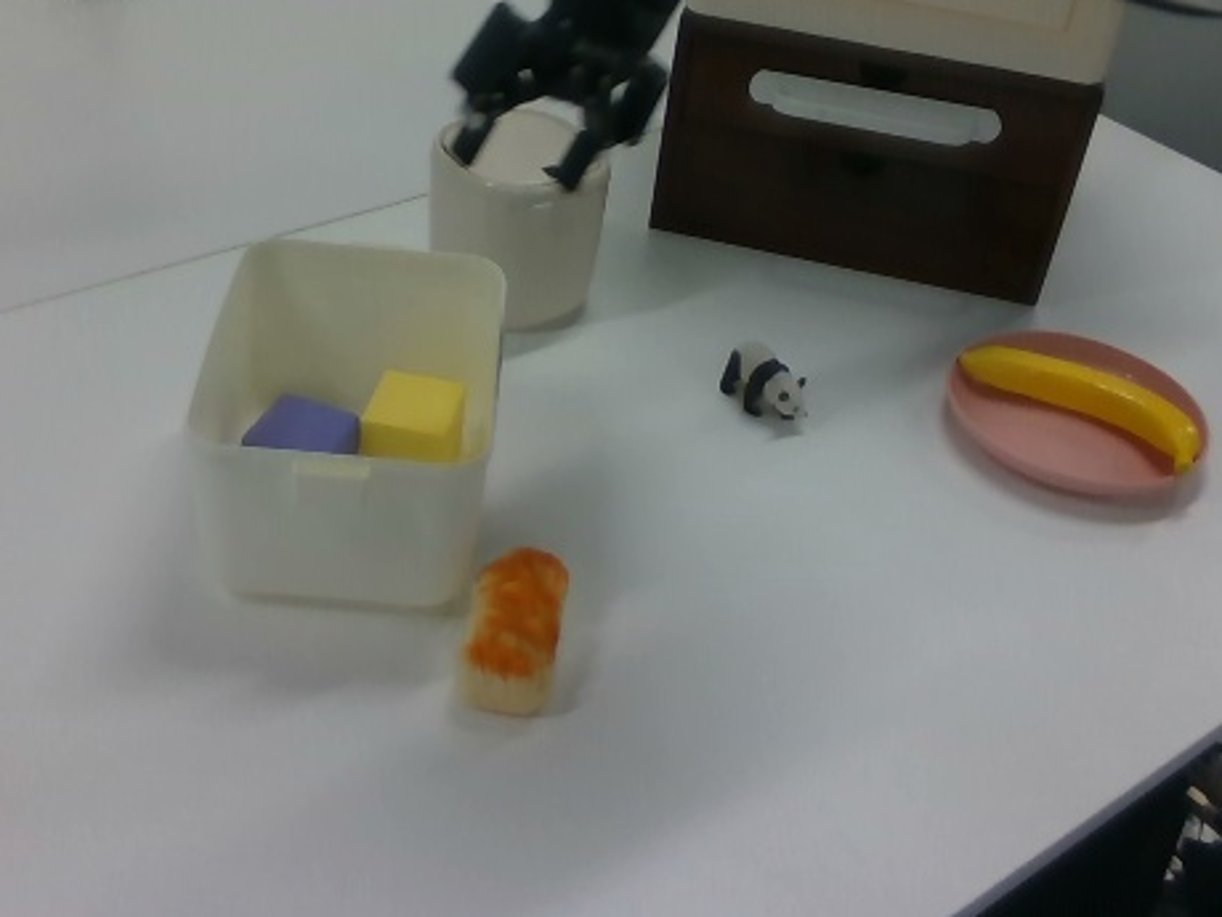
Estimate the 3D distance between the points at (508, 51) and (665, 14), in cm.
9.8
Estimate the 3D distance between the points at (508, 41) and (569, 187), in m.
0.139
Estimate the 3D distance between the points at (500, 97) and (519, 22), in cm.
5.1
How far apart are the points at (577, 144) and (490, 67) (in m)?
0.120
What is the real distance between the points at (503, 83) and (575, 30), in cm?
5.8
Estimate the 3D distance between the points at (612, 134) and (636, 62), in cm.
5.3
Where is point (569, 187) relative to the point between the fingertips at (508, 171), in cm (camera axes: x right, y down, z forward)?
4.0, 0.9, 2.0
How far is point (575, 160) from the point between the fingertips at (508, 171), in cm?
4.8
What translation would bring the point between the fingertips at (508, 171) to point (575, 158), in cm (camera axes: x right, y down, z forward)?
4.3, -1.0, 1.9
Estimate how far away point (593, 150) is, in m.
1.061
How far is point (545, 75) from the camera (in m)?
0.992
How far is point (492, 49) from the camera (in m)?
0.969
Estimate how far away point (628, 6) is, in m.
0.964
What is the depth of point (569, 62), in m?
0.994
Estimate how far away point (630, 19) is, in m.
0.969
